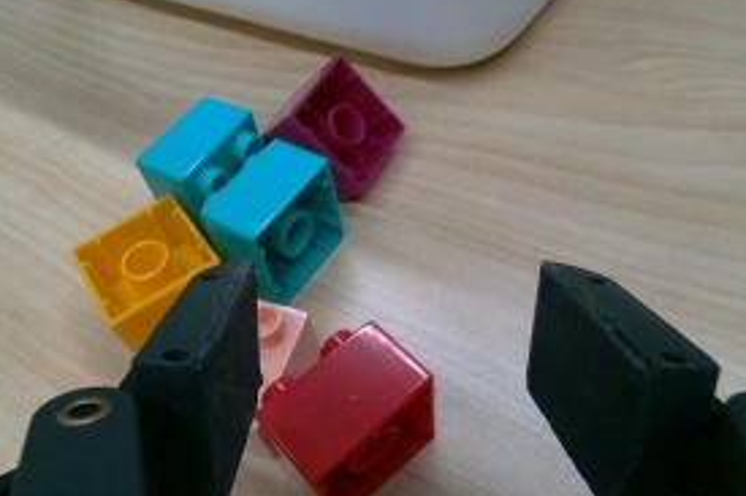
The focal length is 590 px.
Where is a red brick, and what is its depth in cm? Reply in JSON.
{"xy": [354, 413], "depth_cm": 11.5}
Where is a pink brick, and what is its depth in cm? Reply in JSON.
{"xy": [283, 342], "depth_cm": 13.9}
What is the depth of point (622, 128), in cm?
19.1
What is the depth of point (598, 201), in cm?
17.5
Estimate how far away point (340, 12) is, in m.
0.21
